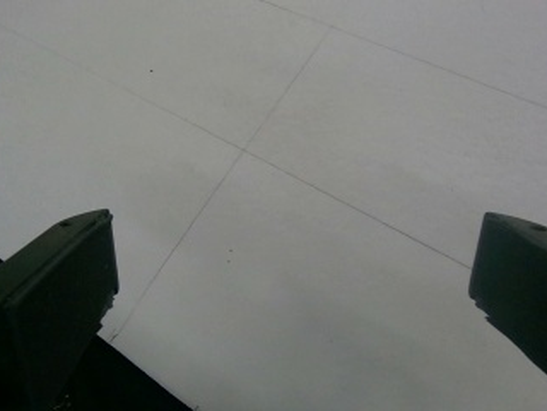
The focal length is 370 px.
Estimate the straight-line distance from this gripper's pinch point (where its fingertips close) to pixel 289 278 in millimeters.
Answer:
61

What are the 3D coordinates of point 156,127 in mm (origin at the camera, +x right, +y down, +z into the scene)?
(-64, -42, 199)

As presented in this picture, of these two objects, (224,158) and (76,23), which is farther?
(76,23)

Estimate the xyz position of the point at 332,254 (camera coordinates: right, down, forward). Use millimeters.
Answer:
(27, 22, 170)

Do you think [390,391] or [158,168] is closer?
[390,391]

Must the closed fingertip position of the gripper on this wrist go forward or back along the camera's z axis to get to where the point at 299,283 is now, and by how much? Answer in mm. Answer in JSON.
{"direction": "forward", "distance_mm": 53}

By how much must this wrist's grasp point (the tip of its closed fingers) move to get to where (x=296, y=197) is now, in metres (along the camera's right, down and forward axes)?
(0.007, -0.010, 0.067)

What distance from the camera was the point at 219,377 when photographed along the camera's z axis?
0.155m

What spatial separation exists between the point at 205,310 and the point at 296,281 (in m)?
0.042

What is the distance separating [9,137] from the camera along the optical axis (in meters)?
0.203

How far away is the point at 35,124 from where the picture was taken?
20.5cm

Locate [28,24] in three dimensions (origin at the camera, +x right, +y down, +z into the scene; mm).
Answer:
(-159, -117, 233)

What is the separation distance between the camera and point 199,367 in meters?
0.157

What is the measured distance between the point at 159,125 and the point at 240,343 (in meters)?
0.120

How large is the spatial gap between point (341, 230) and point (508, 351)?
8.2 centimetres

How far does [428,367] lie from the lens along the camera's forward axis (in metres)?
0.152

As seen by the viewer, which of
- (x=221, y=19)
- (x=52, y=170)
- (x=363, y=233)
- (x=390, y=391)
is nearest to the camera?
(x=390, y=391)

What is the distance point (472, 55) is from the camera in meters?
0.202

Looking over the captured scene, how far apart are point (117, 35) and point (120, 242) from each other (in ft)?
0.438

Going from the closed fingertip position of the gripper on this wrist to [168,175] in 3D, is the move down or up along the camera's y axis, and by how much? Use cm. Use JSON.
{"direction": "up", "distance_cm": 2.2}

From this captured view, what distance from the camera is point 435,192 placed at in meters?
0.177

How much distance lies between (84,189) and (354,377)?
157 mm

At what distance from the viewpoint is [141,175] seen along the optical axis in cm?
19.0

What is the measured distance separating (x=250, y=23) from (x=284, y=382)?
194 millimetres

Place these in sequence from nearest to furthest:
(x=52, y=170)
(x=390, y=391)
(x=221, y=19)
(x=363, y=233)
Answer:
(x=390, y=391) < (x=363, y=233) < (x=52, y=170) < (x=221, y=19)

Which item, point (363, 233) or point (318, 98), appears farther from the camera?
point (318, 98)

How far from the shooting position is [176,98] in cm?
20.5
